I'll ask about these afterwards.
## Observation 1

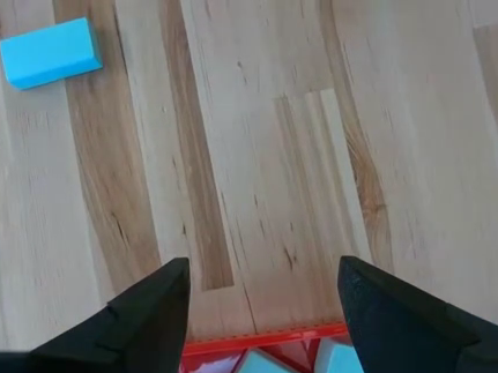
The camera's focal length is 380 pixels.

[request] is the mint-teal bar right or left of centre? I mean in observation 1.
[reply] Left.
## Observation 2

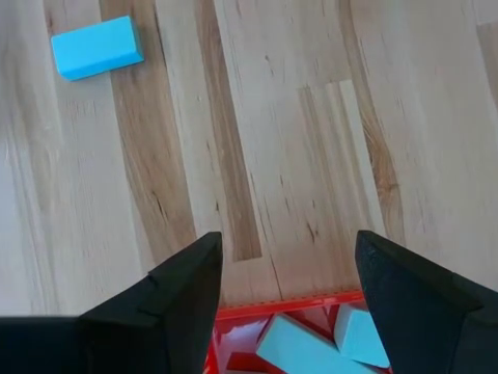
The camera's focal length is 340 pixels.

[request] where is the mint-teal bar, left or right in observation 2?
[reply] Left.
